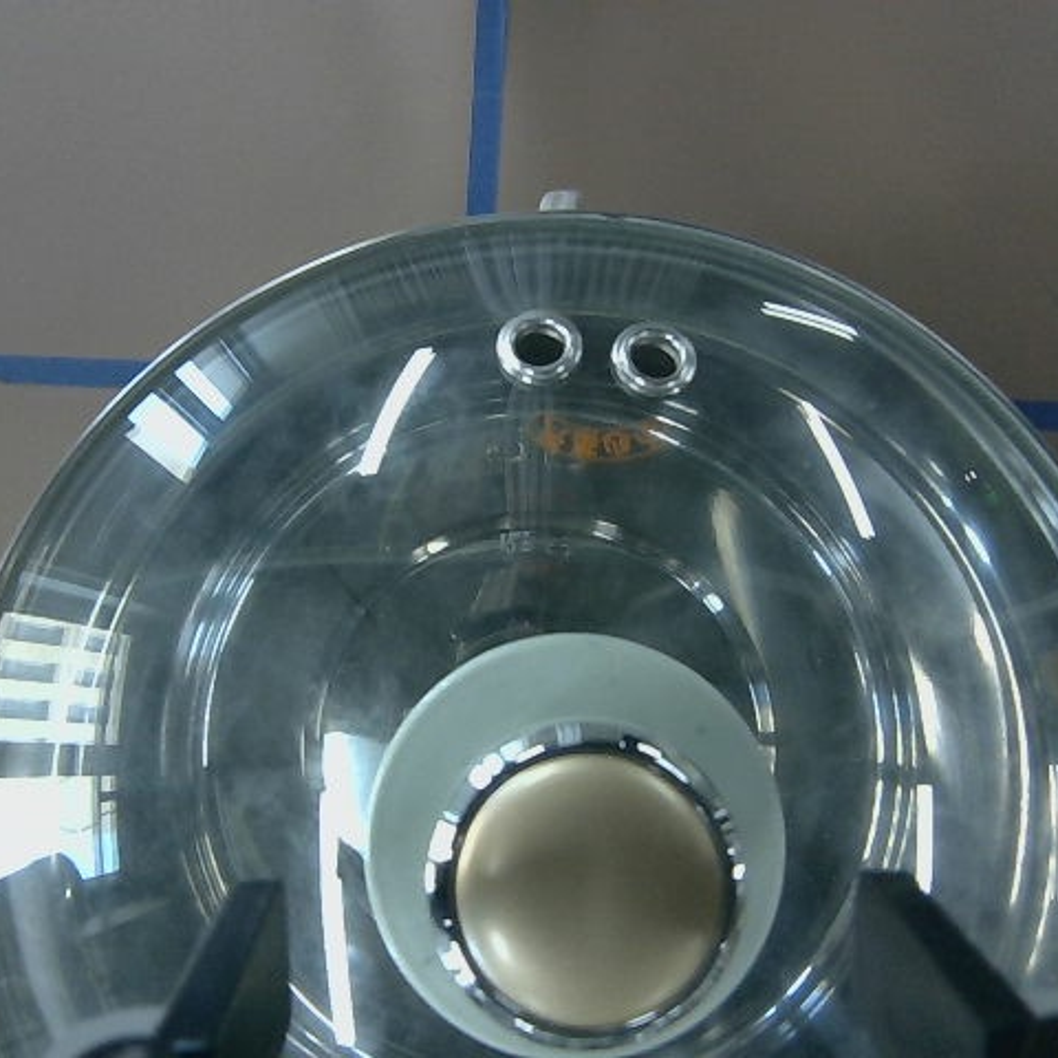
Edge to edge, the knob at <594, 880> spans 3.9 centimetres.
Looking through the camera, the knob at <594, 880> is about 14.0 centimetres away.
